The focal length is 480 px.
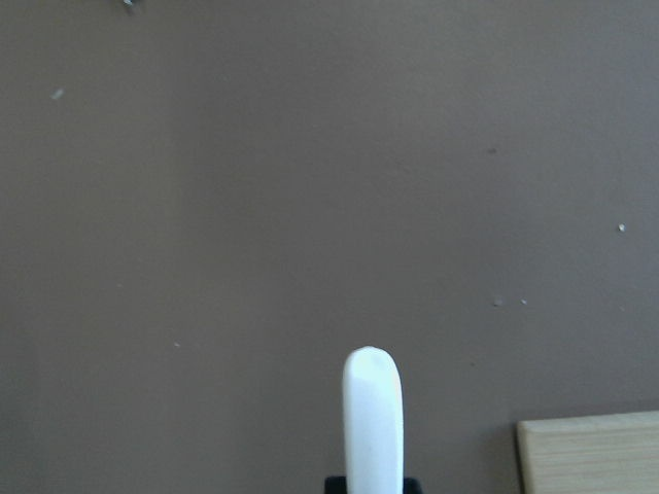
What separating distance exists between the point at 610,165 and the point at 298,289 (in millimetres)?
206

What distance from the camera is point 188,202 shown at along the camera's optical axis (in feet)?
1.057

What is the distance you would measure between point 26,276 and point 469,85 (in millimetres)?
328

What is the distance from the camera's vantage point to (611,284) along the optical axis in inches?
11.11

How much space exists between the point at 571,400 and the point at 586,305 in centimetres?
5.7

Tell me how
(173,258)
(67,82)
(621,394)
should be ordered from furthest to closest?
(67,82), (173,258), (621,394)

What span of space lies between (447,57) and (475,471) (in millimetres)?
257

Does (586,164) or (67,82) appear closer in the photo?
(586,164)

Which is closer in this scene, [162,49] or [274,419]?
[274,419]

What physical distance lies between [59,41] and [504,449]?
1.340ft

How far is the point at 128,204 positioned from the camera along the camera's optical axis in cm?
32.8

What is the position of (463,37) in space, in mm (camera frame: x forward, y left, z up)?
(305, -85, 133)

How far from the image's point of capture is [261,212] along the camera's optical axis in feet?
1.032

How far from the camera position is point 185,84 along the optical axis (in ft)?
1.079

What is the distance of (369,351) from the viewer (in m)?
0.146

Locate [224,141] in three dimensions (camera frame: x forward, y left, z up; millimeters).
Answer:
(322, 72, 70)

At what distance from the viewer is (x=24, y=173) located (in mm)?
341

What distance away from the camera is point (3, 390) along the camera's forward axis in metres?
0.331

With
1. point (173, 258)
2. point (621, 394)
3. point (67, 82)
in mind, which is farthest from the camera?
point (67, 82)

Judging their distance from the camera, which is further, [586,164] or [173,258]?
[173,258]

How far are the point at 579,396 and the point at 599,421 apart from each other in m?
0.018

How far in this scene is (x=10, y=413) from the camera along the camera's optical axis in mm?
329

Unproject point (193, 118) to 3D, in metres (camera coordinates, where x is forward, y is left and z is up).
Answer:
(0.326, 0.094, 0.087)
